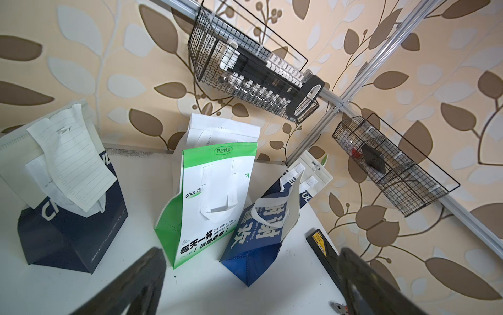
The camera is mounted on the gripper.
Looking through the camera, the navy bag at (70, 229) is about 25.4 centimetres away.
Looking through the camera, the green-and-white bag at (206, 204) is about 38.6 centimetres away.
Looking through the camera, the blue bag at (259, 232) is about 44.2 centimetres away.
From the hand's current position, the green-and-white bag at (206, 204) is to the left.
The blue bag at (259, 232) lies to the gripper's right.
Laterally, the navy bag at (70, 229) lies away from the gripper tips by 26.2 centimetres left.
